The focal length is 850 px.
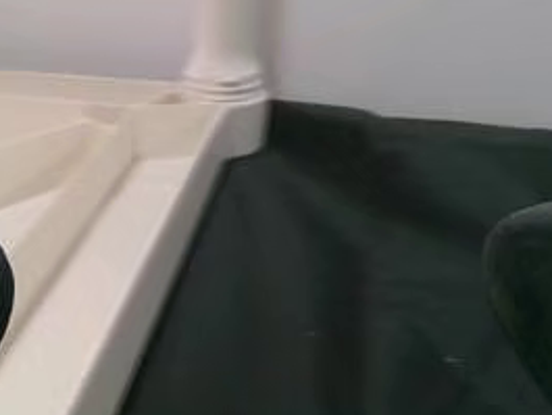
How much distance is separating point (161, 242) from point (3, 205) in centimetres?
10.7

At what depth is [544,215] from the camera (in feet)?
0.329

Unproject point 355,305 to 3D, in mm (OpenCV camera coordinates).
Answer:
(30, 38, 344)

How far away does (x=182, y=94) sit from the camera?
0.510 meters

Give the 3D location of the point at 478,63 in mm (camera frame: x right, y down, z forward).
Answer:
(125, -91, 542)

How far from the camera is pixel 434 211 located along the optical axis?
17.38 inches

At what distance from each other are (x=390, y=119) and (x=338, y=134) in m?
0.042

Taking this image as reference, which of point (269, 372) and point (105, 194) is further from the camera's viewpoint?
point (105, 194)

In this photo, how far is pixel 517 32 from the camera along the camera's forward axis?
0.534 metres

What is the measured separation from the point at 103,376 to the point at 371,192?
22.5 centimetres

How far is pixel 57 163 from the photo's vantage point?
0.453m

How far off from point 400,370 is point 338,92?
281 millimetres

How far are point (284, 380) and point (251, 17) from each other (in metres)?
0.296

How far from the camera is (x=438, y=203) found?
450 mm

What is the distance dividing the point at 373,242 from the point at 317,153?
0.380 feet

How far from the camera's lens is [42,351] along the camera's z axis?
286 millimetres

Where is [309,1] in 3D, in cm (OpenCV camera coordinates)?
(2.0, -13.2, 53.7)

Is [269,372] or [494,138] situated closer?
[269,372]

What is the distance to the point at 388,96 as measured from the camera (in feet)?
1.815

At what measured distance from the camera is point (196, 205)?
41.4 centimetres
